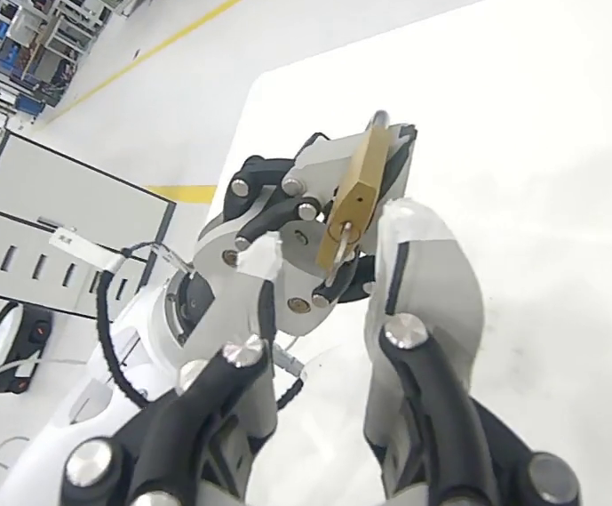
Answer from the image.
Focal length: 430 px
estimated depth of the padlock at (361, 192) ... 0.135 m
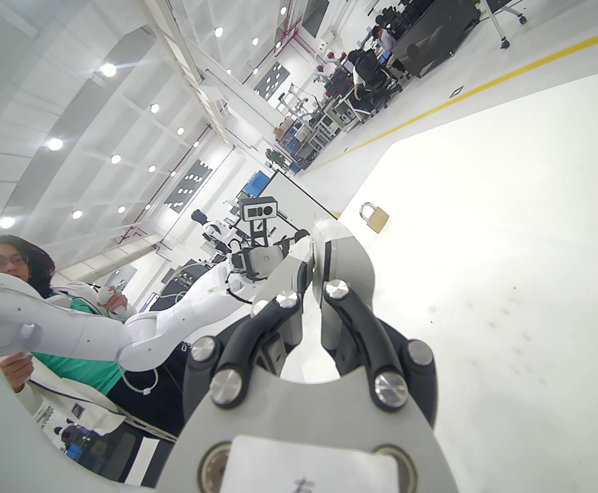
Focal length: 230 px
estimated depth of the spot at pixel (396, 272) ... 0.351 m
